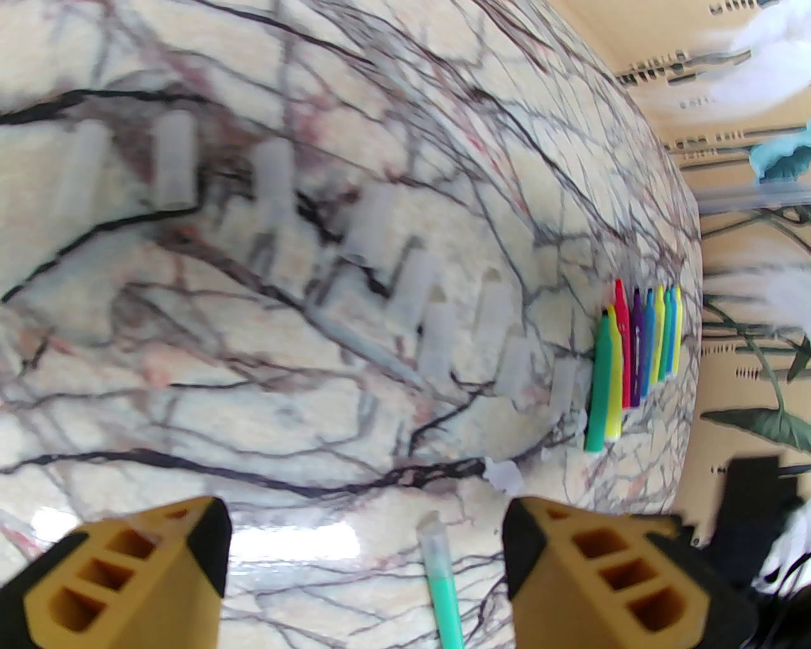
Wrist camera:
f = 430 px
> Which way is the yellow pen located at (615, 388), left or right of the gripper jaws?
right
> aim check on the pen cap located at (432, 535), tolerance 5 centimeters
no
> Along the tool's pointing axis, how far past the tip is the pen cap located at (432, 535)?
roughly 6.5 centimeters
> How far to go forward till I'm level with the yellow pen located at (615, 388)?
roughly 17.5 centimeters
